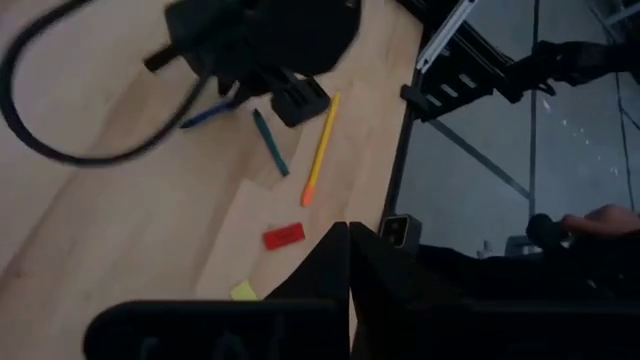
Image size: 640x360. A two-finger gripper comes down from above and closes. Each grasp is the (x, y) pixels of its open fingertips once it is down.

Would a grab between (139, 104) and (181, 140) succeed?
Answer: No

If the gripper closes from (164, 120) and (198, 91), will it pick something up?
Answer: Yes

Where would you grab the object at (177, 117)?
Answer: [[168, 113], [188, 127]]

